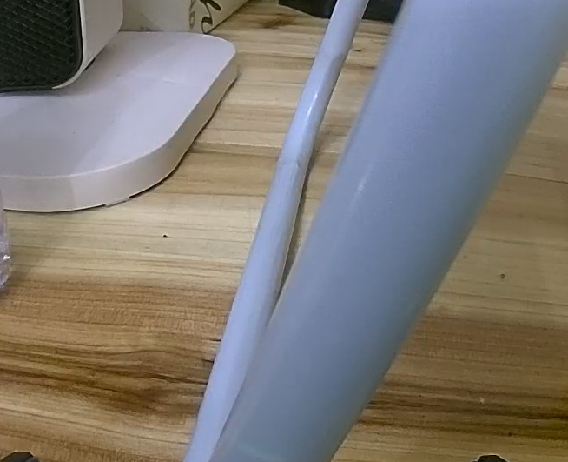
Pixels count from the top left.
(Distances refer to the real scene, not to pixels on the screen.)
<question>How far is point (236, 214) located from point (194, 260)?</question>
<answer>About 36 millimeters</answer>
<question>Please identify which of point (313, 105) and point (544, 425) is nearest the camera.</question>
<answer>Point (544, 425)</answer>
<question>In this picture, how far from the camera is point (236, 214)?</question>
<answer>About 259 millimeters</answer>
<question>Not the pixel distance, the real one: how far is point (100, 409) from point (313, 105)?</question>
<answer>About 171 millimeters</answer>
<question>What's the camera's distance to point (219, 286)?</question>
<answer>About 219 millimeters</answer>
<question>What's the straight distance from point (83, 81) over to point (544, 425)?</question>
<answer>About 269 millimeters</answer>
